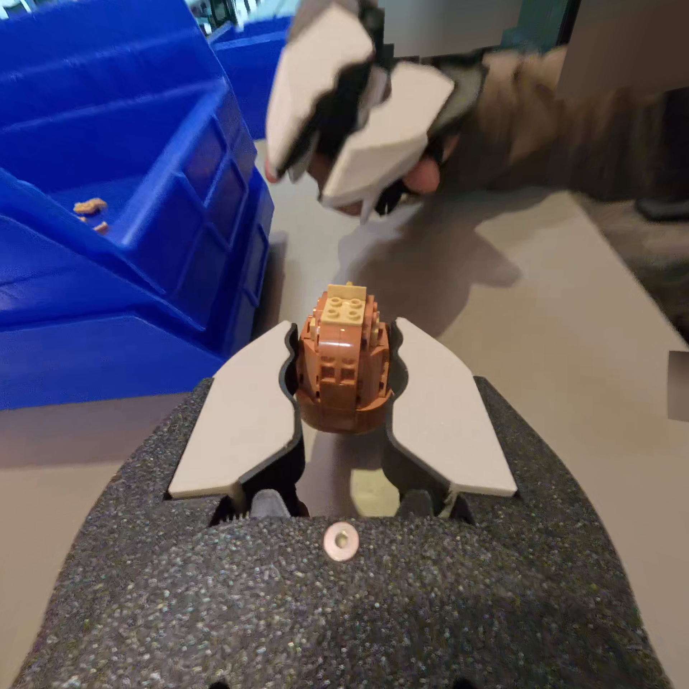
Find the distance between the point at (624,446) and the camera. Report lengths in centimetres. It's about 16.0 centimetres away.
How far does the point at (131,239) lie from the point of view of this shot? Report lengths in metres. Roughly 0.113 metres from the viewpoint.
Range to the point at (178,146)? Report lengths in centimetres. About 15.8 centimetres.
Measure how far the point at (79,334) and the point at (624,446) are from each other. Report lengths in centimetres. It's about 29.2 centimetres.
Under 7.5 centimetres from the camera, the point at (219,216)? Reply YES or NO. NO
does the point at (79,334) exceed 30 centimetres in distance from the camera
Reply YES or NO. NO
